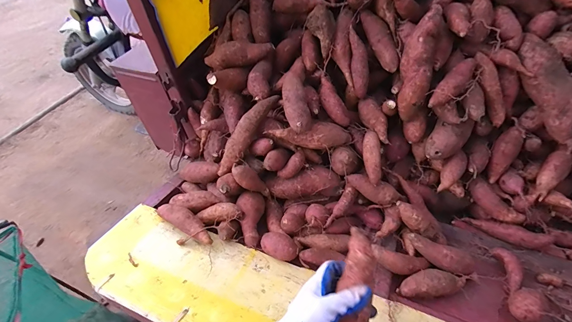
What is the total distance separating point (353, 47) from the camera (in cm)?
68.1

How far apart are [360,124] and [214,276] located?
1.550ft

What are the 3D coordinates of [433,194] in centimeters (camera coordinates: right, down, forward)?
(35.3, 7.9, 71.2)

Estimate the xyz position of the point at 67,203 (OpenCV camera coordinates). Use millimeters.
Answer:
(-1215, 238, 1653)

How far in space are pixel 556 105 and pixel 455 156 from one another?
208mm

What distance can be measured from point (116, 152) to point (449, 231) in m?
1.929

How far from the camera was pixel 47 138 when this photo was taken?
197.2 cm

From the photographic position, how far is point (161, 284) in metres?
0.573

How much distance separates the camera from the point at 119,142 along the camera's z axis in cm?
195.1

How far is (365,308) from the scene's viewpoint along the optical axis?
354mm

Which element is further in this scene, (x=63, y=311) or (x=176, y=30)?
(x=63, y=311)

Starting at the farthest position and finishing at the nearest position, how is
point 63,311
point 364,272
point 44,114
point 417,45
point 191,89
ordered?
point 44,114 > point 63,311 > point 191,89 > point 417,45 > point 364,272

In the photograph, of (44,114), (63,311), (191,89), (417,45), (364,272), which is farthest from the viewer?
(44,114)

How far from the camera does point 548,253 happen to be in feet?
2.174

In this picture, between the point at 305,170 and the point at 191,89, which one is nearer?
the point at 305,170

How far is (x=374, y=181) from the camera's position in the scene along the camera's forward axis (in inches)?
25.73

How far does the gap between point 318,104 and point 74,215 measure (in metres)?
1.588

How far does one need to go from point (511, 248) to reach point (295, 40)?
2.268 ft

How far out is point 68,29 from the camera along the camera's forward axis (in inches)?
61.46

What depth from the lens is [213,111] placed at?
78.5cm

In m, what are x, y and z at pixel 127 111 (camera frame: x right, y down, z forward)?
(-1.094, -0.341, 2.050)

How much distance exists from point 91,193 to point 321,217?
159.1 cm

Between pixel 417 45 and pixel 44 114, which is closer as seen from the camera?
pixel 417 45
